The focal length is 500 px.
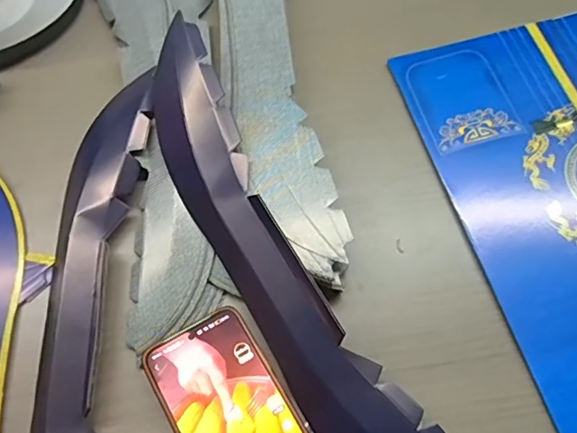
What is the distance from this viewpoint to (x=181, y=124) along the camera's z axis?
1.257 feet

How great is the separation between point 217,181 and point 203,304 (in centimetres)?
9.3

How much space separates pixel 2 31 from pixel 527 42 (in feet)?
1.543

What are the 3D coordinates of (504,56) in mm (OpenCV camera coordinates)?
(196, -145, 464)

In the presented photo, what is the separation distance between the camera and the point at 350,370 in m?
0.336

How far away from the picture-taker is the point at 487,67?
46.0cm

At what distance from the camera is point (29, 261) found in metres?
0.387

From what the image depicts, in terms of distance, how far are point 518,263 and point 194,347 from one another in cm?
25.2

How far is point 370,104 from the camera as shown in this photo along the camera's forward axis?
1.464 feet

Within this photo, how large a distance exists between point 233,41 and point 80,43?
153mm

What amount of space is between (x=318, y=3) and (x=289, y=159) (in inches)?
7.26

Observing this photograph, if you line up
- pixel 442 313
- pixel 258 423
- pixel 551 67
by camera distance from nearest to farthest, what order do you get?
pixel 258 423 < pixel 442 313 < pixel 551 67

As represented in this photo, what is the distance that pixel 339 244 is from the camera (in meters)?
0.358

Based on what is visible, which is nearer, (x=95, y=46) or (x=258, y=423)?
(x=258, y=423)

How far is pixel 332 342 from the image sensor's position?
340 millimetres

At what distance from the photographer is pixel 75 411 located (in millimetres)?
331

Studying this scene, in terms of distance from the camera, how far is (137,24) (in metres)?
0.453

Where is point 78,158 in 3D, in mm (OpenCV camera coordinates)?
(-178, -49, 423)

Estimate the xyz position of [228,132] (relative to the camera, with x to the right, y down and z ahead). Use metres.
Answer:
(-0.046, -0.064, 0.384)

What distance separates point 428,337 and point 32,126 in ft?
1.220

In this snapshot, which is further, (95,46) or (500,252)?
(95,46)

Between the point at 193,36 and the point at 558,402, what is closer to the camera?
the point at 558,402

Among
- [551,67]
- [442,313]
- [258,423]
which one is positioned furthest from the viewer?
[551,67]
